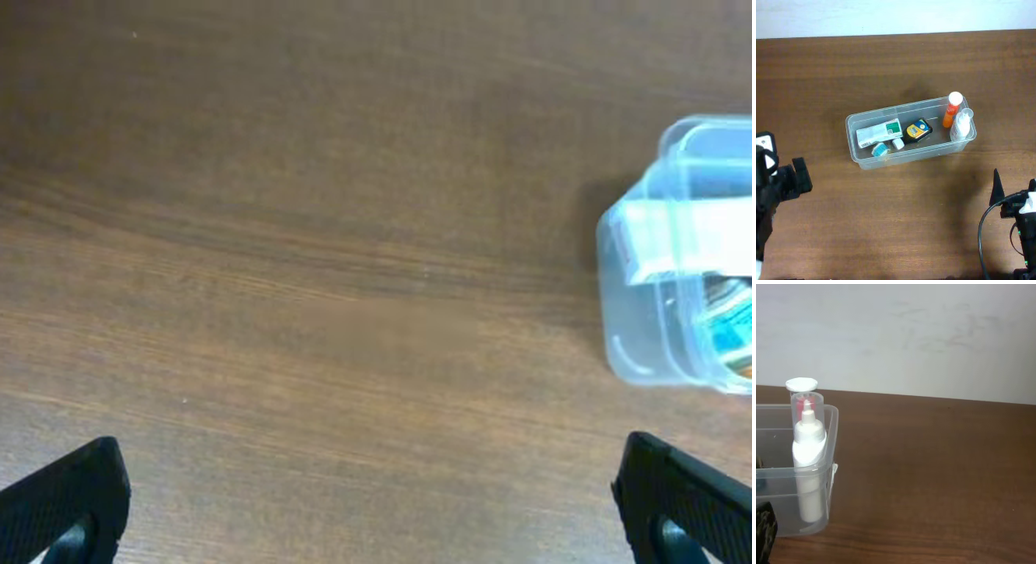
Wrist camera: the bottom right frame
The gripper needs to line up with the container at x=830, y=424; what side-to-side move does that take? 7.4 centimetres left
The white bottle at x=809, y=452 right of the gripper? no
